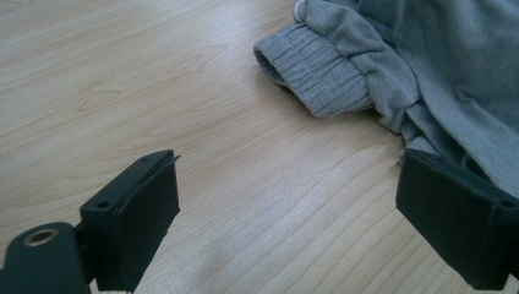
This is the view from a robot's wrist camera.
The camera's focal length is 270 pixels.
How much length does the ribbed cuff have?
78 millimeters
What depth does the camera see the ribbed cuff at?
190 millimeters
